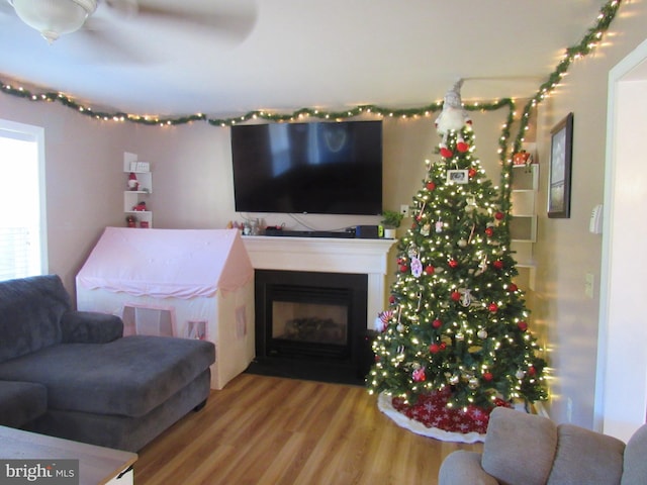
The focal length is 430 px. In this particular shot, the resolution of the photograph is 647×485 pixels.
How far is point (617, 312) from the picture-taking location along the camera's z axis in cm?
192

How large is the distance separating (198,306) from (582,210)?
2.77 metres

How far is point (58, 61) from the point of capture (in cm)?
291

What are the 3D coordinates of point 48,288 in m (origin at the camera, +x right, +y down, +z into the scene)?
(-2.07, 0.35, 3.26)

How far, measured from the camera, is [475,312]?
9.96 ft

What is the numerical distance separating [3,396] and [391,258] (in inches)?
117

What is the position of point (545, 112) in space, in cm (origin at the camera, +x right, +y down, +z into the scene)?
(169, -99, 330)

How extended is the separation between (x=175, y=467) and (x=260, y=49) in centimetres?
252

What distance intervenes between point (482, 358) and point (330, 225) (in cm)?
186

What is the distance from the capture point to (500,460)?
1.46 m

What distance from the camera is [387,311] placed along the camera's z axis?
10.8 ft

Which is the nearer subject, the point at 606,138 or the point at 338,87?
the point at 606,138

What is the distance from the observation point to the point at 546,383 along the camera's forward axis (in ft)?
9.85

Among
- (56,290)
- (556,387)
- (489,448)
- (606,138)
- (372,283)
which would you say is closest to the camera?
(489,448)

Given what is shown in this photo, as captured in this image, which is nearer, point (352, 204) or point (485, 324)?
point (485, 324)

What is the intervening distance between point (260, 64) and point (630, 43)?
2.10 metres

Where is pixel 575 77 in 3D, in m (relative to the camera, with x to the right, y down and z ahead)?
(1.49, -0.97, 2.55)

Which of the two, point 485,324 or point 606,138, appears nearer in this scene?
point 606,138

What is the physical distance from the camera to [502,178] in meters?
3.68

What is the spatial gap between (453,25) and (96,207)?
11.5ft

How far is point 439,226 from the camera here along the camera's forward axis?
300cm

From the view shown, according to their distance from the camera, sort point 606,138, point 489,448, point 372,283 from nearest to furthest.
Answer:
point 489,448 → point 606,138 → point 372,283

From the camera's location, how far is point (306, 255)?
160 inches
